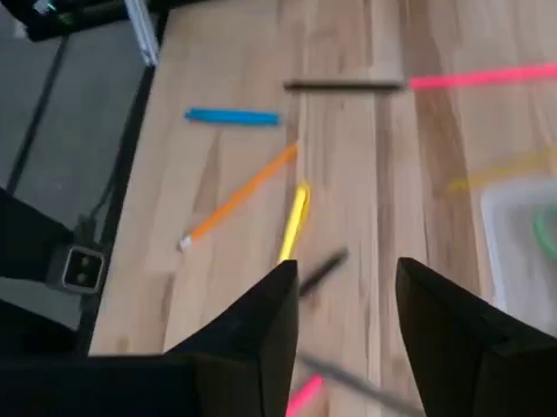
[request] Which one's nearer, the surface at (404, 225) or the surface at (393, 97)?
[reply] the surface at (404, 225)
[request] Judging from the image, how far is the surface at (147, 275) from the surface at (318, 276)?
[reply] 20.1 centimeters
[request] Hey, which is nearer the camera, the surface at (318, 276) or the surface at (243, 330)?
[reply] the surface at (243, 330)
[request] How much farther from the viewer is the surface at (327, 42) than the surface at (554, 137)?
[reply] 14.2 centimeters
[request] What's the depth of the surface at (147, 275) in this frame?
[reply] 43.6 centimeters
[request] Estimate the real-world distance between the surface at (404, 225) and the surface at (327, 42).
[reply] 26.4 centimeters
